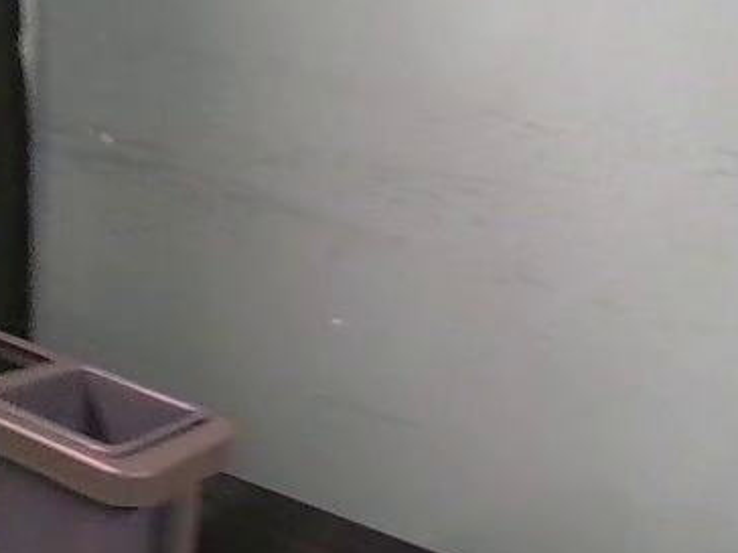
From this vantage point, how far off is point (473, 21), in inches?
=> 30.1
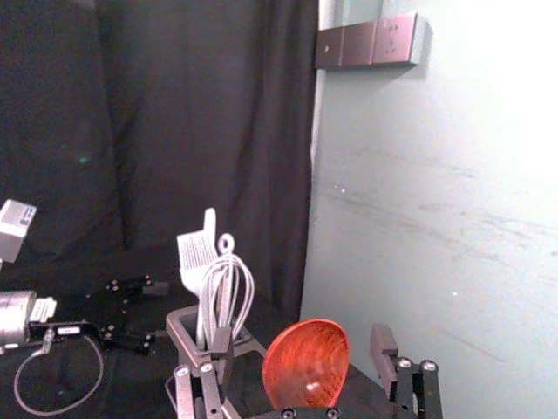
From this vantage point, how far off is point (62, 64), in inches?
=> 25.5
